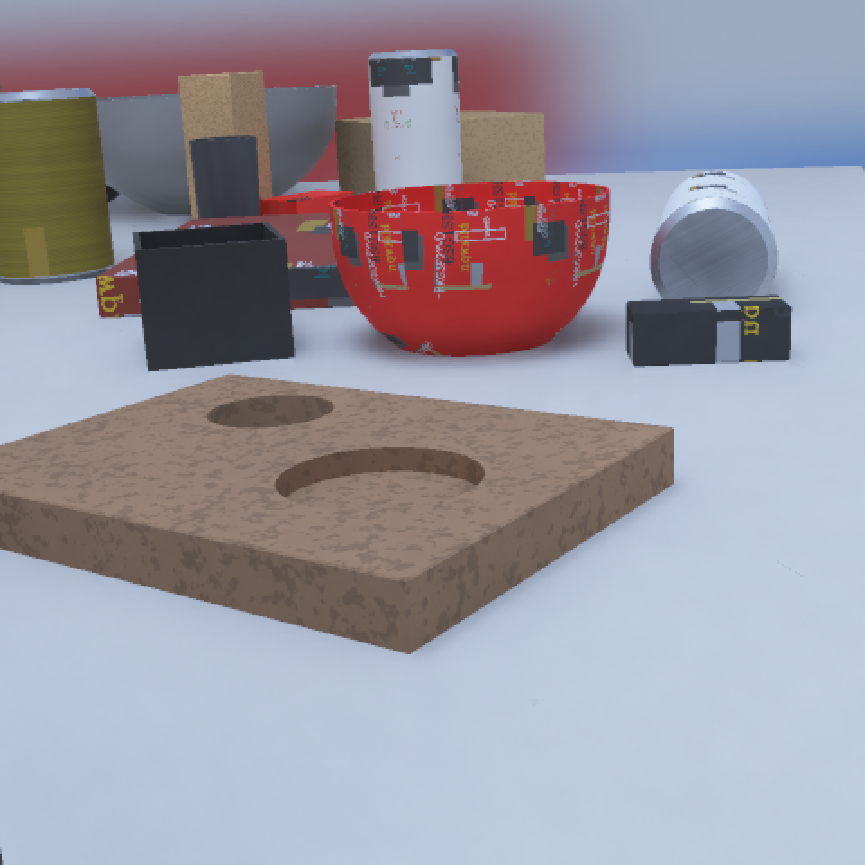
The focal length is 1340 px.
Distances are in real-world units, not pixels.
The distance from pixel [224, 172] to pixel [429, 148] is 16.5 cm.
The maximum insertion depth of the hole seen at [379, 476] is 0.7 cm.
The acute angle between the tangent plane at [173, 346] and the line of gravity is 0 degrees.
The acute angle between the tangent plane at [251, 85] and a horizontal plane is 90 degrees.
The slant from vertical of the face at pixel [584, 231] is 3 degrees.
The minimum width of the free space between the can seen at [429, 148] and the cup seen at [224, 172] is 10.9 cm.
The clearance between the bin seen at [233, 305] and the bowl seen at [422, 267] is 1.9 cm.
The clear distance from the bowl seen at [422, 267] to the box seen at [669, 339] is 2.0 cm.
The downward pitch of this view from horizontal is 16 degrees.
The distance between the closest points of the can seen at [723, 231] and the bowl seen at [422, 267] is 2.4 cm.
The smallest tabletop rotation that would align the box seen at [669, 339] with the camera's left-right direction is 2 degrees.
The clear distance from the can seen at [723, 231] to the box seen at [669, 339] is 4.9 cm.
